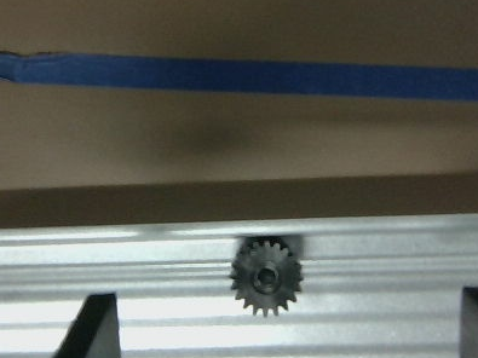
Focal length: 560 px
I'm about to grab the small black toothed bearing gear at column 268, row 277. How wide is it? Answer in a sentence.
From the image, the width of the small black toothed bearing gear at column 268, row 277 is estimated at 20 millimeters.
